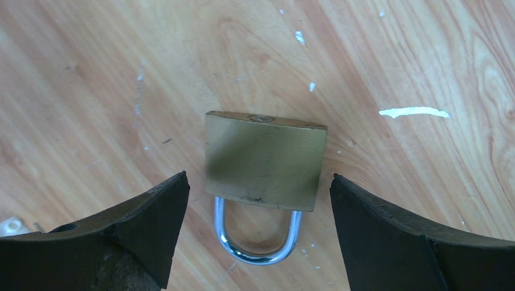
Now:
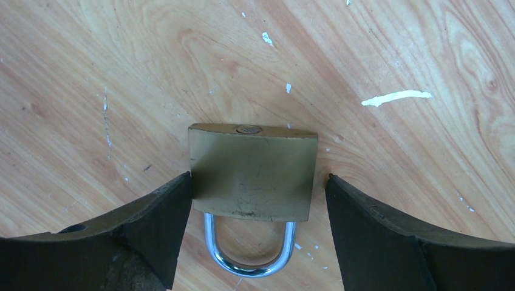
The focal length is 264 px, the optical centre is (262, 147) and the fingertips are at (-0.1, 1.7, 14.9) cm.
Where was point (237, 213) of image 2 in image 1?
[246, 198]
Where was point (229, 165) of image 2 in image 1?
[241, 150]
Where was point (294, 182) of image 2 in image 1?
[301, 172]
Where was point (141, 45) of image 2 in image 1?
[183, 26]
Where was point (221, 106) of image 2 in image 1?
[246, 94]
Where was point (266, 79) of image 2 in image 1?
[292, 75]
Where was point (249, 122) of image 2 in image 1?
[270, 113]
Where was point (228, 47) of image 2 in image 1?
[262, 40]
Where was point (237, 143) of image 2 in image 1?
[249, 130]
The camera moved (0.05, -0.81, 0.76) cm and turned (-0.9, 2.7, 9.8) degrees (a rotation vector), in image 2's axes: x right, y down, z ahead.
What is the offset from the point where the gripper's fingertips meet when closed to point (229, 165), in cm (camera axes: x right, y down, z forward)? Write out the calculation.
In image 1: (241, 150)
Lens distortion: small
Without the rotation = (241, 150) rotated by (0.9, -2.7, -9.8) degrees = (229, 150)
Parallax in y = 150 - 165 = -15 px
Pixels from centre = 150 - 147 = 3 px
Depth = (focal length * move down - pixels from centre * move ahead) / parallax = (264 * (-0.81) - 3 * 0.76) / (-15) = (-213.84 - 2.28) / (-15) = -216.12 / (-15) = 14.4 cm
Right of the camera = (x - centre x) * depth / focal length = (229 - 262) * 14.4 / 264 = -1.8 cm
Down from the camera = (y - centre y) * depth / focal length = (165 - 147) * 14.4 / 264 = 1.0 cm
From the fingertips = (right, down, depth) - fingertips = (-1.8, 1.0, 14.4) - (-0.1, 1.7, 14.9) = (-1.7, -0.7, -0.5) cm
Would closing now pinch that exact spot? yes
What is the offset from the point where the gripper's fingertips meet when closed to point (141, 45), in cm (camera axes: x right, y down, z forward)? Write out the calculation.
In image 1: (183, 26)
Lens distortion: small
Without the rotation = (183, 26) rotated by (0.9, -2.7, -9.8) degrees = (148, 36)
Parallax in y = 36 - 45 = -9 px, too small to triangulate
Estimated depth: about 13.5 cm
Right of the camera = (x - centre x) * depth / focal length = (141 - 262) * 13.5 / 264 = -6.2 cm
Down from the camera = (y - centre y) * depth / focal length = (45 - 147) * 13.5 / 264 = -5.2 cm
From the fingertips = (right, down, depth) - fingertips = (-6.2, -5.2, 13.5) - (-0.1, 1.7, 14.9) = (-6.1, -6.9, -1.4) cm
Would closing now pinch that exact spot? no
